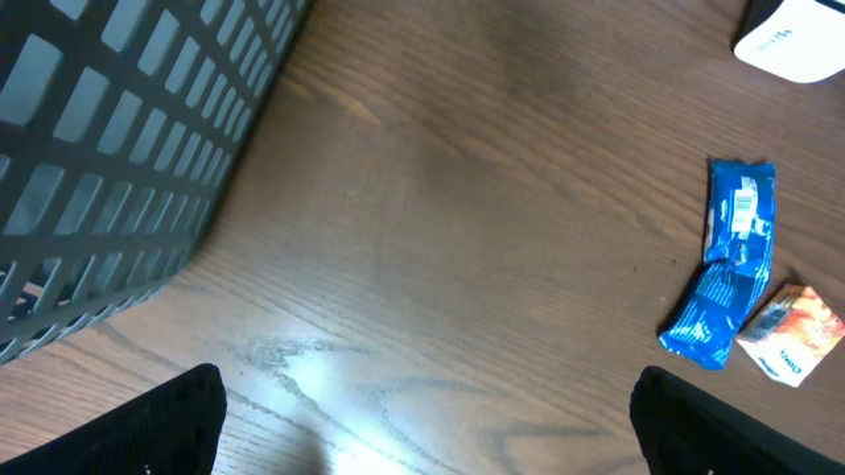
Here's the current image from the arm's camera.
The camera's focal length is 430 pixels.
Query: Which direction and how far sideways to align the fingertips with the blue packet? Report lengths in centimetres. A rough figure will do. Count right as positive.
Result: 27
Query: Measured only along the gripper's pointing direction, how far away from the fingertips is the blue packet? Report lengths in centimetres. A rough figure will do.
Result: 25
